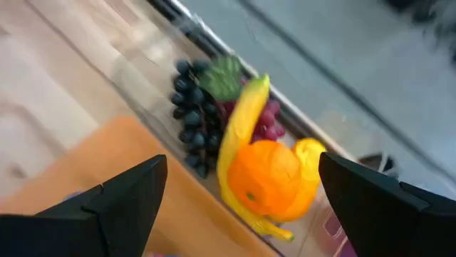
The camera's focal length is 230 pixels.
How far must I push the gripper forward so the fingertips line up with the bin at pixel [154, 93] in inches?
Approx. 8.6 inches.
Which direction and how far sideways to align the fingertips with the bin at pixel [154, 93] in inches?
4.4 inches left.
